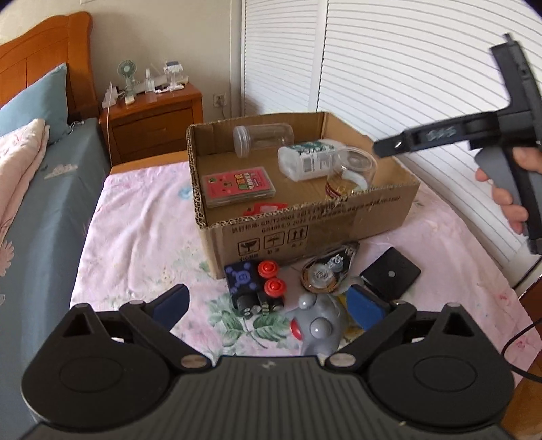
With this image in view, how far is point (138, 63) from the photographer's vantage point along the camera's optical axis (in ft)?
3.27

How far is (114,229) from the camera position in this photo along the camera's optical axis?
296 millimetres

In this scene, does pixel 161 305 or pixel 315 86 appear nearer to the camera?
pixel 161 305

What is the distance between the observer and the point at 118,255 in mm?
267

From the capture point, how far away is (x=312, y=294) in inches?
8.06

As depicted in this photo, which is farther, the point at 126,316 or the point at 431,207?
the point at 431,207

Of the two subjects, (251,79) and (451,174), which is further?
(251,79)

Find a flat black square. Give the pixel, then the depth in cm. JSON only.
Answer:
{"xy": [391, 272], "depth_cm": 24.9}

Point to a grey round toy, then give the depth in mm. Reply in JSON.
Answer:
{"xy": [319, 326], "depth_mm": 181}

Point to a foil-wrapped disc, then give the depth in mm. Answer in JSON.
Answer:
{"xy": [324, 274], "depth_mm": 246}

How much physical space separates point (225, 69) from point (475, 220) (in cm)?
144.3

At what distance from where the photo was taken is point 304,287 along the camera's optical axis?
0.24 meters

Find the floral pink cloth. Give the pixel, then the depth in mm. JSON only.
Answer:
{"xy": [136, 243], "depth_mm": 281}

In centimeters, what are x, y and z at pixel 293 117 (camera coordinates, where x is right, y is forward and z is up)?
(4.4, 40.8, 19.0)

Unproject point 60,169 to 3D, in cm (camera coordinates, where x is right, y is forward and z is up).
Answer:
(-65.3, 58.1, 18.2)

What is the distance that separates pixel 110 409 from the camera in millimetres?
36

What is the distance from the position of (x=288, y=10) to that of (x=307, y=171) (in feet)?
2.82

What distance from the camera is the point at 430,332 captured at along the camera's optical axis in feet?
0.21

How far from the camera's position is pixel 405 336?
82 millimetres

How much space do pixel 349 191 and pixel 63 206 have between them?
0.62 m

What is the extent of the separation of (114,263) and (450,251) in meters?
0.43
